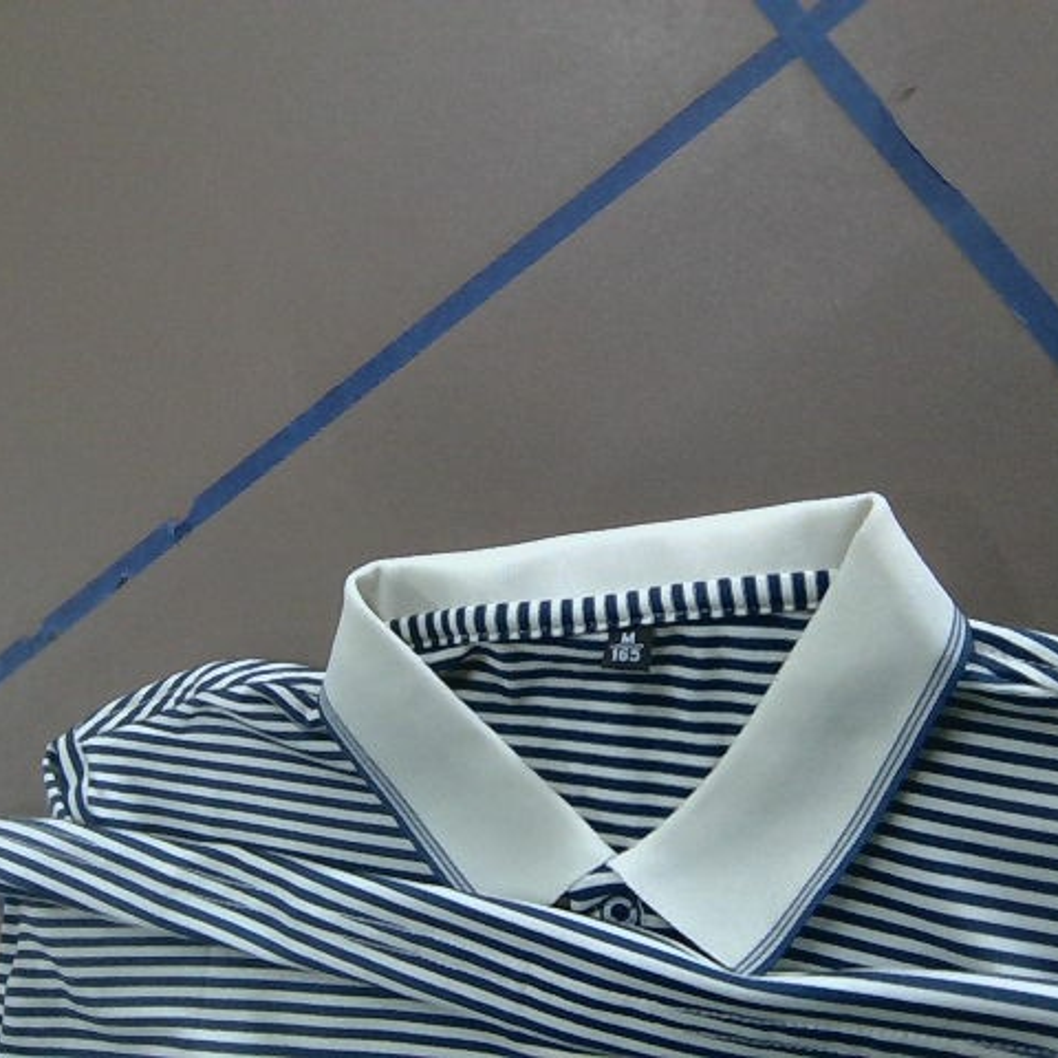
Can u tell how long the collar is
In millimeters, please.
roughly 160 millimetres
